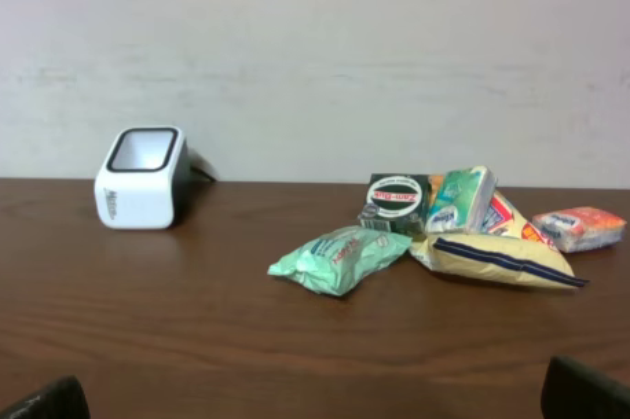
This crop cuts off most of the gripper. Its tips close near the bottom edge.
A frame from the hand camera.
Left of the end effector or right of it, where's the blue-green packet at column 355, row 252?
right
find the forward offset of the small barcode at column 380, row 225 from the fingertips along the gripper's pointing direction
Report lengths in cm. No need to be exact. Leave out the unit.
34
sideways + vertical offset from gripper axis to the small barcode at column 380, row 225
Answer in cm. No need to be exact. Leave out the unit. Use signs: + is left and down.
(-7, 9)
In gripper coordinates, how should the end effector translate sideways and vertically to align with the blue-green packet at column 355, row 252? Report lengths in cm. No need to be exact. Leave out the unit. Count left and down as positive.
(-5, 11)
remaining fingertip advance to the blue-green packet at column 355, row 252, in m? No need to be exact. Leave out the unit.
0.30
